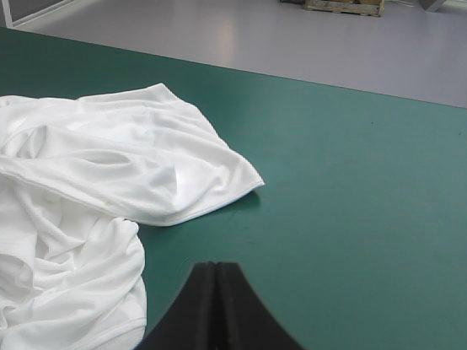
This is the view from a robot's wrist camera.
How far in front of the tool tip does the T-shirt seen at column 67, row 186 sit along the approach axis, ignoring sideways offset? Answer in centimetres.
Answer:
23.1 cm ahead.
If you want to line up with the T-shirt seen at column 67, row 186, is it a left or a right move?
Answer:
Left, judging by the image.
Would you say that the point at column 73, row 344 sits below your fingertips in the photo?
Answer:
Yes.
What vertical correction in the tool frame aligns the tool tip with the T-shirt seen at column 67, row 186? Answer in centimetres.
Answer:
Move the gripper 5.7 cm down.
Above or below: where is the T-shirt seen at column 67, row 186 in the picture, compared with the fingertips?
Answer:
The T-shirt seen at column 67, row 186 appears above the fingertips in the picture.
